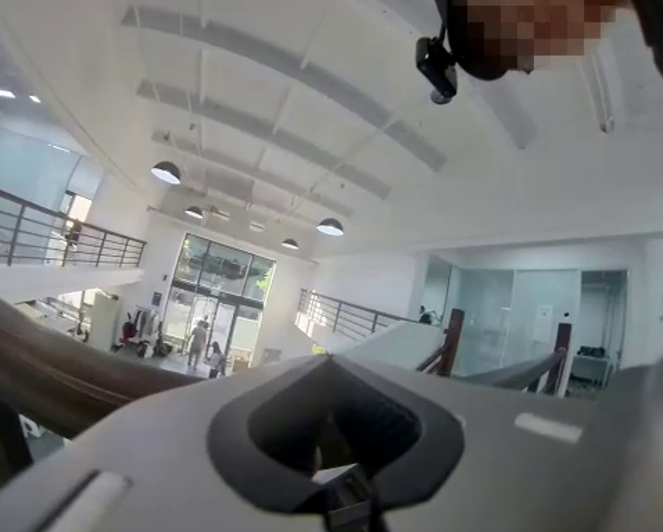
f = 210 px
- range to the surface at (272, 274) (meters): 5.56
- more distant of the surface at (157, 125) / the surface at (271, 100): surface at (157, 125)
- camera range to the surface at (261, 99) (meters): 2.13
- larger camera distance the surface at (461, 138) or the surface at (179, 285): surface at (179, 285)
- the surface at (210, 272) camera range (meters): 5.05
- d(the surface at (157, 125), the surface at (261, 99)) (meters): 2.18
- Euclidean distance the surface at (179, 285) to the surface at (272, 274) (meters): 2.47
